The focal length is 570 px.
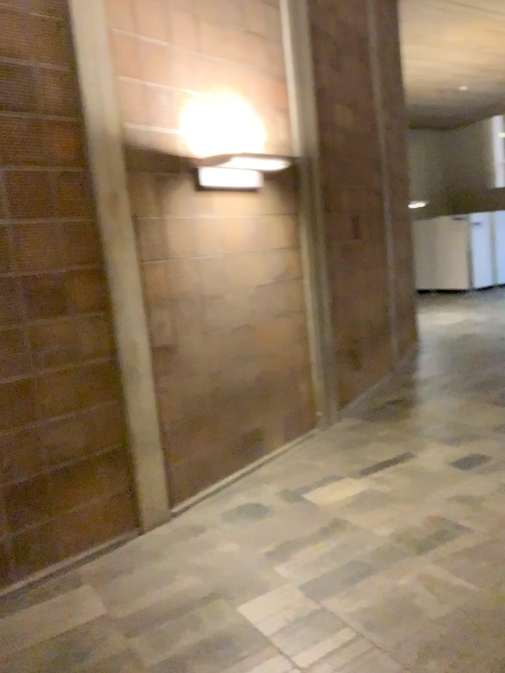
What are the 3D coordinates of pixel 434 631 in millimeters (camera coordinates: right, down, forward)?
(713, 1172, 2240)

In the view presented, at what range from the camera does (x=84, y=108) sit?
2982mm

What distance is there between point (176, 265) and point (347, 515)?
5.91 feet

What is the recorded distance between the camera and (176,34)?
11.4 ft

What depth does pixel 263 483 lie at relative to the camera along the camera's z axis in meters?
3.81

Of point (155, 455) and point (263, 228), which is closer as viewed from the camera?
point (155, 455)

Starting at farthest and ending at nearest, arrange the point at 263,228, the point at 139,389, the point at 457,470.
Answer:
the point at 263,228
the point at 457,470
the point at 139,389

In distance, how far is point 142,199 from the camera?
328cm

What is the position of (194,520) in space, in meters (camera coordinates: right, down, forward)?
(-0.35, 1.11, 3.38)

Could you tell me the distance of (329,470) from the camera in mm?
3912

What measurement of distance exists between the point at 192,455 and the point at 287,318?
1.36 m

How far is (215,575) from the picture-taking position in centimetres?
277

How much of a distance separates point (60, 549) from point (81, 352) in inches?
40.9

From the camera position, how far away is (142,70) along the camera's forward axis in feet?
10.7

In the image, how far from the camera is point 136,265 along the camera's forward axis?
324 cm

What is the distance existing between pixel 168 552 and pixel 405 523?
1291mm

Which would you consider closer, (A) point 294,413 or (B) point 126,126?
(B) point 126,126

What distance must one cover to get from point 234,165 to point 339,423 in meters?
2.37

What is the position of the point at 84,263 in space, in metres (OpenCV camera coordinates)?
(-0.90, -0.38, 3.01)

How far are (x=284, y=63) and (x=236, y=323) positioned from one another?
2.06 metres

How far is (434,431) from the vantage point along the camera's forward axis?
14.7ft

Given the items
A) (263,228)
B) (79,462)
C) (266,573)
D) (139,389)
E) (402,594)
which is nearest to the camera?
(402,594)
